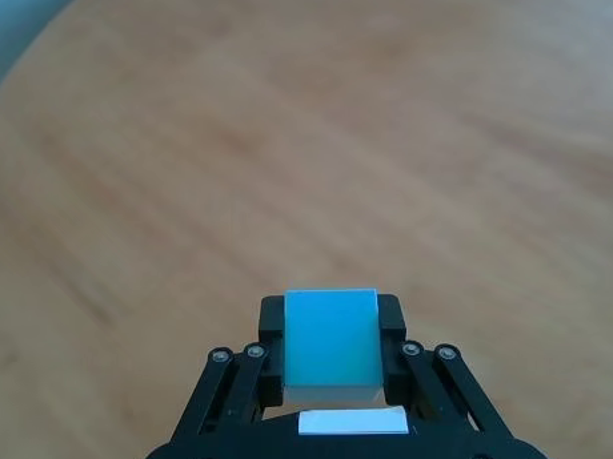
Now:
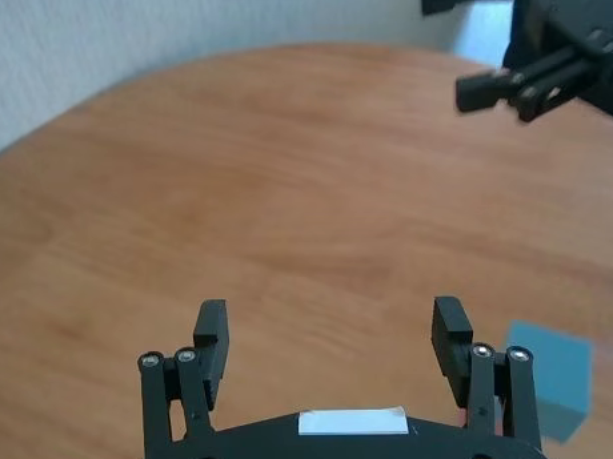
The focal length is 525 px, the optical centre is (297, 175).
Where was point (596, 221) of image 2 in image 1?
out of view
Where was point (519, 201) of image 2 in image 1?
out of view
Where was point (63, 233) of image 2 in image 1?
[238, 32]
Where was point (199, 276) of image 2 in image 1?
[397, 123]
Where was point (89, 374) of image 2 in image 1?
[254, 201]
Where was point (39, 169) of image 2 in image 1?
out of view
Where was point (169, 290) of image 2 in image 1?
[359, 130]
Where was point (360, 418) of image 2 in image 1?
on the gripper
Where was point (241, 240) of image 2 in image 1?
[456, 93]
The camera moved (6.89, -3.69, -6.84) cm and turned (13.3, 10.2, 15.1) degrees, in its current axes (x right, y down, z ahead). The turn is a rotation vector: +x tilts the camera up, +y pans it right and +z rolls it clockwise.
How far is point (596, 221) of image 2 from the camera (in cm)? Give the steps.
Match in image 1: out of view, so can't triangulate
Depth by eye ≈ 36.3 cm
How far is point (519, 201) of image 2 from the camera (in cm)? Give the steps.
Match in image 1: out of view, so can't triangulate
Depth by eye ≈ 38.1 cm
